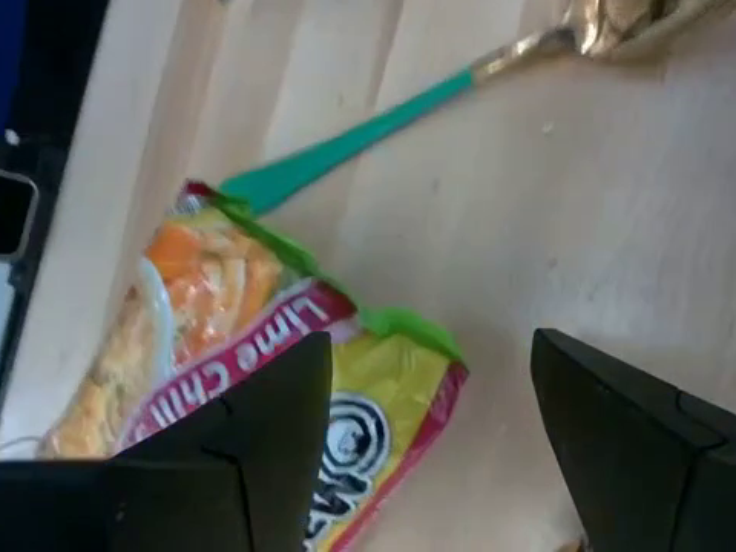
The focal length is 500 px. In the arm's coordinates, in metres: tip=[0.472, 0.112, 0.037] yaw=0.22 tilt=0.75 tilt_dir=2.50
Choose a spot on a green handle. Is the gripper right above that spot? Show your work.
Green handle: pixel (365, 138)
Where the gripper would land: (475, 358)
Error right in the image ≈ -0.043 m
Error up in the image ≈ 0.075 m
Image right, in the arm's axes = (cos(yaw), sin(yaw)) = (cos(0.22), sin(0.22)) = (0.976, 0.218)
Image up, in the arm's axes = (-sin(yaw), cos(yaw)) = (-0.218, 0.976)
Move = error right · image right + error up · image up = -0.043 · (0.976, 0.218) + 0.075 · (-0.218, 0.976) = (-0.058, 0.064) m
New position = tip + move = (0.472, 0.112) + (-0.058, 0.064) = (0.414, 0.176) m
Length of the move = √((-0.058)² + 0.064²) = 0.086 m
Lined up (within 0.02 m)? 0.086 ≥ 0.02, so no
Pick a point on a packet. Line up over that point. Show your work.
Packet: pixel (365, 382)
Where the gripper would land: (475, 358)
Error right in the image ≈ -0.022 m
Error up in the image ≈ -0.005 m
Image right, in the arm's axes = (cos(yaw), sin(yaw)) = (cos(0.22), sin(0.22)) = (0.976, 0.218)
Image up, in the arm's axes = (-sin(yaw), cos(yaw)) = (-0.218, 0.976)
Move = error right · image right + error up · image up = -0.022 · (0.976, 0.218) + (-0.005) · (-0.218, 0.976) = (-0.020, -0.010) m
New position = tip + move = (0.472, 0.112) + (-0.020, -0.010) = (0.452, 0.102) m
Length of the move = √((-0.020)² + (-0.010)²) = 0.022 m
Lined up before the move (within 0.02 m)? 0.022 ≥ 0.02, so no
